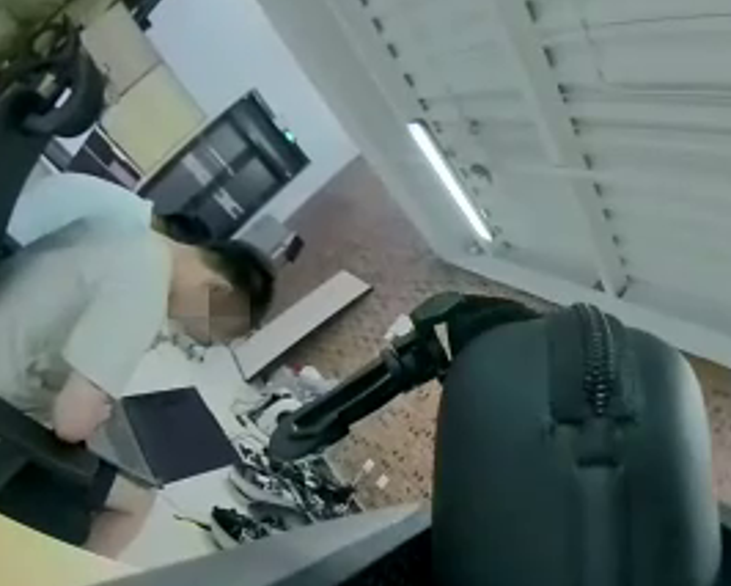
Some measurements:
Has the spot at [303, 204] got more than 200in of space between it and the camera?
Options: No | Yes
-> Yes
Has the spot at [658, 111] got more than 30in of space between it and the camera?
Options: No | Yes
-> Yes
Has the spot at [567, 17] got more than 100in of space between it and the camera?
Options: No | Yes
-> No
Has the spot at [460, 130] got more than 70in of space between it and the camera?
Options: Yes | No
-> Yes
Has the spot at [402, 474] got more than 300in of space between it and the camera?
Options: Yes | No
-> No
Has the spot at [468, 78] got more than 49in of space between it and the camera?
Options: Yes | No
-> Yes
